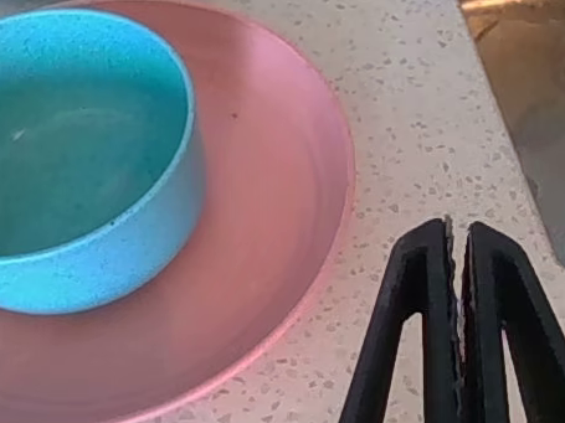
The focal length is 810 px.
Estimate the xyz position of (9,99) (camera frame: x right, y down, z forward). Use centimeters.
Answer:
(-10.8, -4.4, 34.1)

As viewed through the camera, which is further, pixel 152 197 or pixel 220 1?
pixel 220 1

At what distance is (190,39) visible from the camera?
0.369 meters

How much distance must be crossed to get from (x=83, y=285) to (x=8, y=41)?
4.26 inches

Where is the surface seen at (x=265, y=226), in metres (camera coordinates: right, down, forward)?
(-0.006, 0.006, 0.324)

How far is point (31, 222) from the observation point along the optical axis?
0.333 meters

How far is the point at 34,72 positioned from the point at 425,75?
0.546 feet

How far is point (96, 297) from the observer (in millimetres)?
287

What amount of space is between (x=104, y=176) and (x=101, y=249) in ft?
0.253

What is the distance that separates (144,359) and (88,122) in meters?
0.107

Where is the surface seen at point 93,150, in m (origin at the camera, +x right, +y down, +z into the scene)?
(-0.076, -0.024, 0.344)

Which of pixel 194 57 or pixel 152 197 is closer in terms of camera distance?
pixel 152 197

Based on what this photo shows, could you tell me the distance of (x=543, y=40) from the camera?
2.291 ft

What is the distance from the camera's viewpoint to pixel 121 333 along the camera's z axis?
1.007 feet

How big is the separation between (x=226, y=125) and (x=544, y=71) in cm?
41.3

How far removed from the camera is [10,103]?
343 mm

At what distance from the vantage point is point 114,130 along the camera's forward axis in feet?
1.135

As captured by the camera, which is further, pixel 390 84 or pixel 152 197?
pixel 390 84

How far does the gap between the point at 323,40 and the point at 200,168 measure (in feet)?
0.406

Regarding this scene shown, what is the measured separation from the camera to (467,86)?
36.5 cm

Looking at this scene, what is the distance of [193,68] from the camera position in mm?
372
